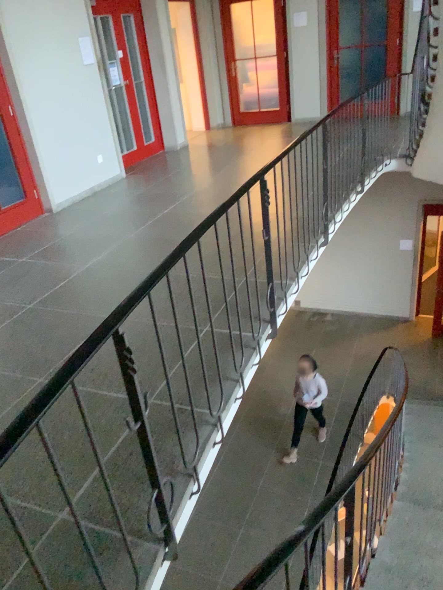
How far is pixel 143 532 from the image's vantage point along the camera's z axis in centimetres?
177

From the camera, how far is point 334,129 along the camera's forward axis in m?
3.94

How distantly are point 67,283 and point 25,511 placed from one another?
2110 millimetres

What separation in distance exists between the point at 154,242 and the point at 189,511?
265 cm

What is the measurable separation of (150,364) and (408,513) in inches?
89.8

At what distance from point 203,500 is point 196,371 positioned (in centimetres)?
65

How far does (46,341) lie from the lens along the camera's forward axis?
3016 millimetres

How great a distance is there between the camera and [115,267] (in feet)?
12.8

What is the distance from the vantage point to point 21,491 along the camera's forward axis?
76.3 inches

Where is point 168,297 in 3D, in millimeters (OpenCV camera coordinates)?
(-194, 33, 1830)

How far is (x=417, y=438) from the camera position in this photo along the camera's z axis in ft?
16.2

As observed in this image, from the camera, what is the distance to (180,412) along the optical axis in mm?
2266

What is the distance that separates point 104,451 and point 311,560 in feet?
3.12

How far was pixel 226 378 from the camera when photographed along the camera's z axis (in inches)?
99.6

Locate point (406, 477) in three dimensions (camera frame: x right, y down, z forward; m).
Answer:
(1.57, 1.59, 4.13)

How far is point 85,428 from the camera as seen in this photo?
2.21m

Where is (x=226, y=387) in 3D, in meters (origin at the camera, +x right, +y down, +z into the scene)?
(0.03, 0.50, 2.47)

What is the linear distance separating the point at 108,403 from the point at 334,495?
116 centimetres
